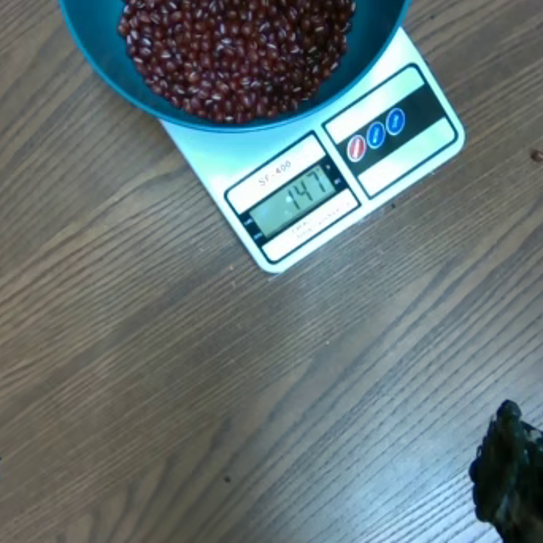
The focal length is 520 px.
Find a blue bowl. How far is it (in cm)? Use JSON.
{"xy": [103, 51], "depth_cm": 26.1}
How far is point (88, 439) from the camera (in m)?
0.35
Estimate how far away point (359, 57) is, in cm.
26.6
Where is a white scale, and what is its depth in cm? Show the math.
Position in the image: (297, 178)
Edge pixels: (216, 201), (424, 62)
Apparent size = √((424 - 216)² + (201 - 62)²) = 250 px
True size ≈ 15.3 cm
Distance from the camera = focal length · true size / apparent size = 520 · 15.3 / 250 = 31.8 cm
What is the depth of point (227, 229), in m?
0.34
